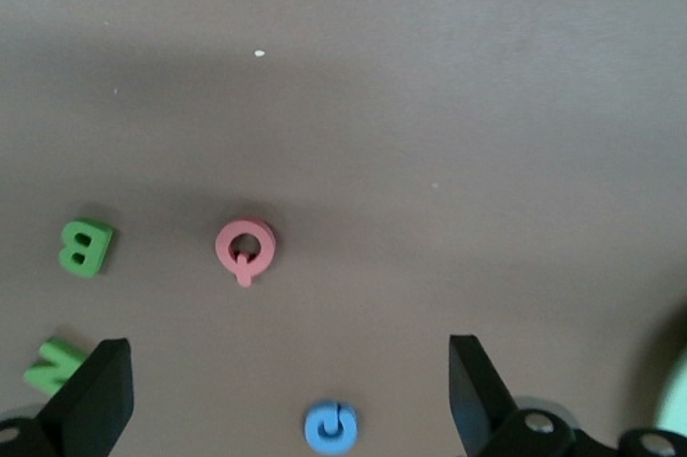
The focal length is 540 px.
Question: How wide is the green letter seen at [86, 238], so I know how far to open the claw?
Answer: Somewhere near 0.026 m.

